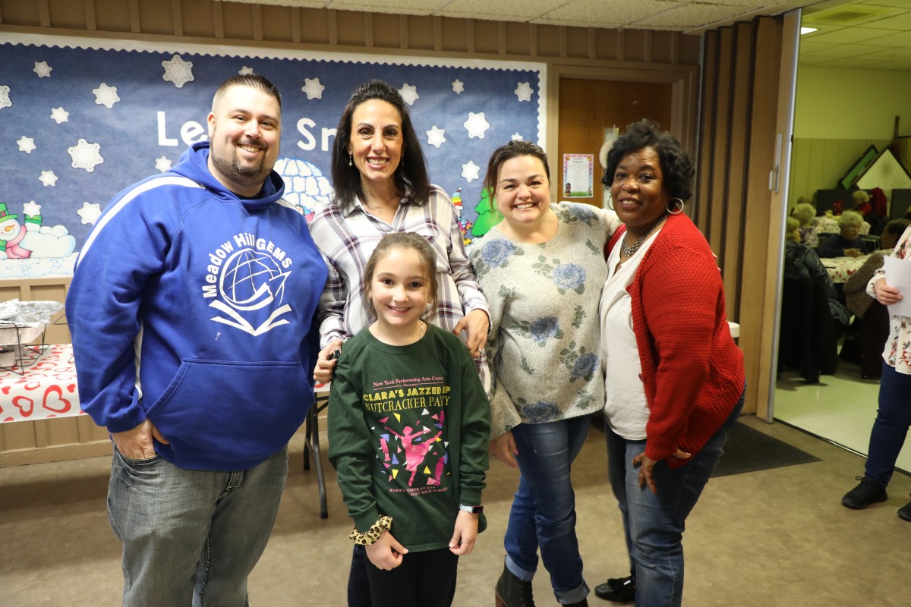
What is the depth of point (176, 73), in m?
3.410
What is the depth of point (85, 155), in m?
3.352
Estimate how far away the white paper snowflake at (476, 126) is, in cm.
392.8
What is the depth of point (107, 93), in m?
3.336
